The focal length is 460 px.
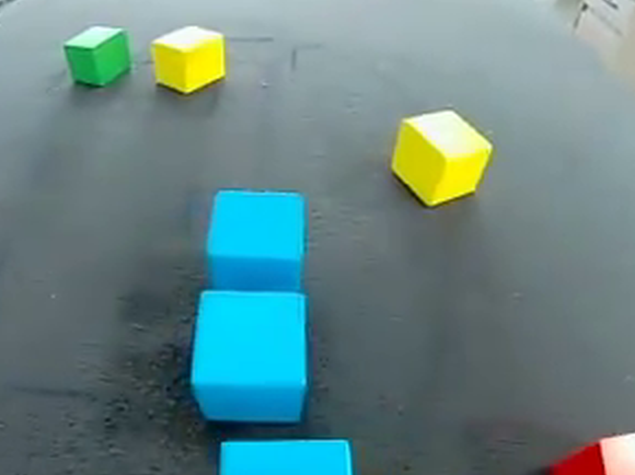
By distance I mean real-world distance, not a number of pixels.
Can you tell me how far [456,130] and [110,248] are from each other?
0.521 ft

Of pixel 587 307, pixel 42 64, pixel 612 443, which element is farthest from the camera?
pixel 42 64

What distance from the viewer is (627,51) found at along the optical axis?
1439 millimetres

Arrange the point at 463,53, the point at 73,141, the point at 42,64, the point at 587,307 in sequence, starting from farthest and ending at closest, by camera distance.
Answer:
1. the point at 463,53
2. the point at 42,64
3. the point at 73,141
4. the point at 587,307

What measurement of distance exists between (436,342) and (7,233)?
0.632 feet

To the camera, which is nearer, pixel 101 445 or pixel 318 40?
pixel 101 445

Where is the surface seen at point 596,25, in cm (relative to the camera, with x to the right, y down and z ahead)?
(117.4, -97.0, 155.8)

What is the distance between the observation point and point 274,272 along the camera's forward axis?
0.14 m

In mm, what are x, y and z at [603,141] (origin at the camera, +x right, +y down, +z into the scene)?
(206, -80, 286)

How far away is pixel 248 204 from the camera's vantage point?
0.512 feet

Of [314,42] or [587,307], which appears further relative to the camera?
[314,42]

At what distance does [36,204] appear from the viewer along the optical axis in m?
0.19

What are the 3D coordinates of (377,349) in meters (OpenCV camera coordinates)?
(0.021, 0.039, 0.158)

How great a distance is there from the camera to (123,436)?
127 millimetres

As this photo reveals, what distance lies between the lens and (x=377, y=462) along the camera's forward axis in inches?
5.11

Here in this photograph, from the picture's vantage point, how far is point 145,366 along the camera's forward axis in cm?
14.4

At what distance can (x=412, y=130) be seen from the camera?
200 mm

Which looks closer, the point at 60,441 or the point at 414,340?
the point at 60,441

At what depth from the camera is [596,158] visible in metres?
0.27

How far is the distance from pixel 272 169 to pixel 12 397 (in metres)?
0.15

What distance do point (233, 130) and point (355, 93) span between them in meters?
0.08

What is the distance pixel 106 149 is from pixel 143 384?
0.14 metres

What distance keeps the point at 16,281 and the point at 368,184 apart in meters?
0.16
